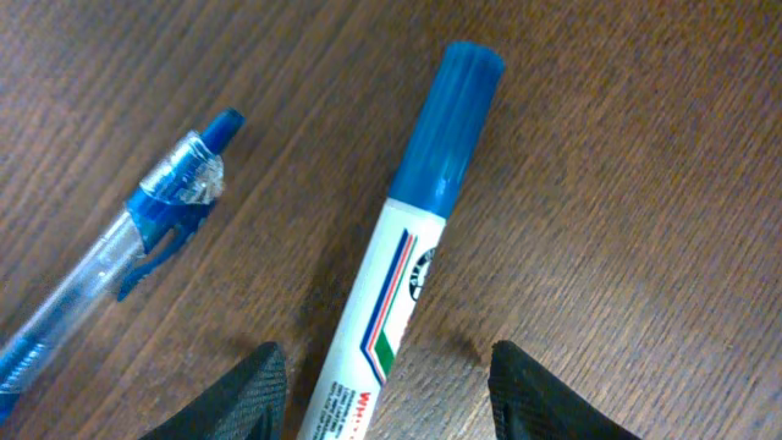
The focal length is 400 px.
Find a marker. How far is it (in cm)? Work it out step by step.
Pixel: (417, 212)
Edge pixels: (372, 235), (432, 259)
Apparent span = sqrt((432 - 372)**2 + (259 - 235)**2) = 65 px
Actual span ~ 1.5 cm
Depth = focal length * actual span / apparent span = 400 * 1.5 / 65 = 9.2 cm
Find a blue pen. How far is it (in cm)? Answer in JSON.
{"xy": [169, 205], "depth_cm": 9.5}
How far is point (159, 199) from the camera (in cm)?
9.4
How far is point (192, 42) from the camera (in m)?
0.10
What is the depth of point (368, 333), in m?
0.09
